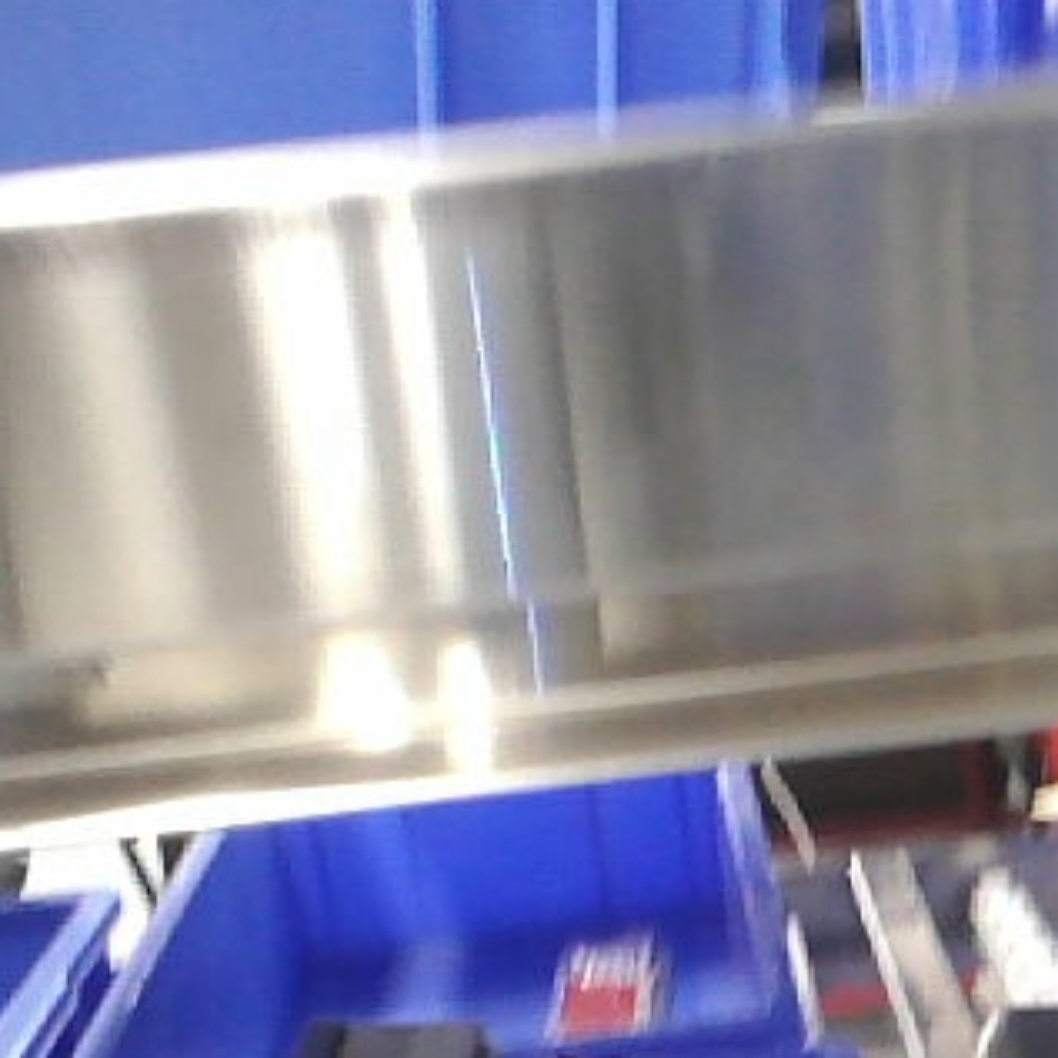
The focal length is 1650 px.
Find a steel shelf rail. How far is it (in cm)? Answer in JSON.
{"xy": [719, 432], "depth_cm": 25.9}
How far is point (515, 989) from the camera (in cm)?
108.7
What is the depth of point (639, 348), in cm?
25.4
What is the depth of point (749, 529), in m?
0.265
